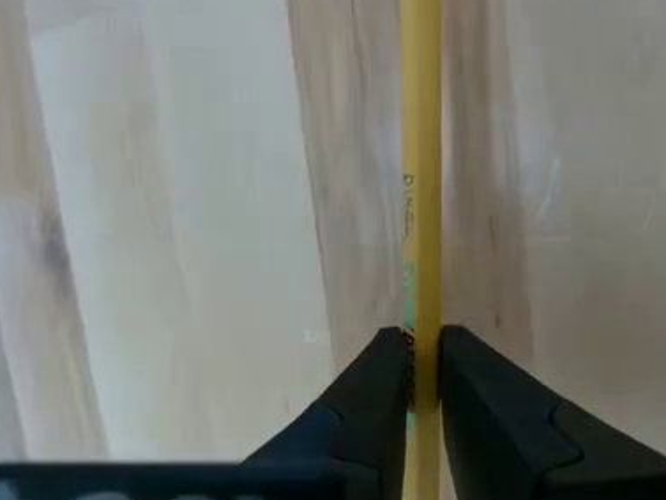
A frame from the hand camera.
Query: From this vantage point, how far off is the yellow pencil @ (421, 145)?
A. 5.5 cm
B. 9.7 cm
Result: B
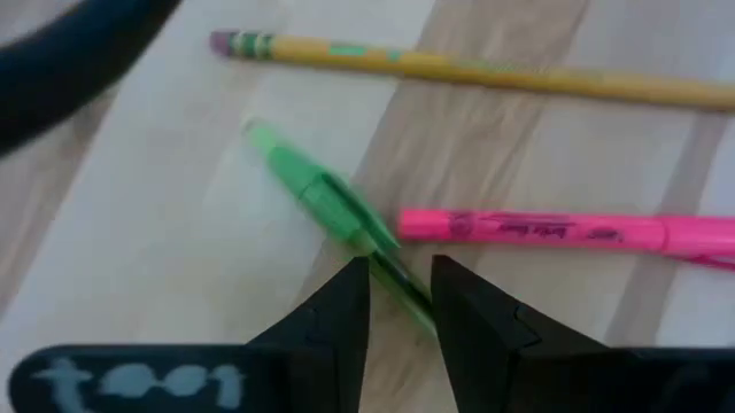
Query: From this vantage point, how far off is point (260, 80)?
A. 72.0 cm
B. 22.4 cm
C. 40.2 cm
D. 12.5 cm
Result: D
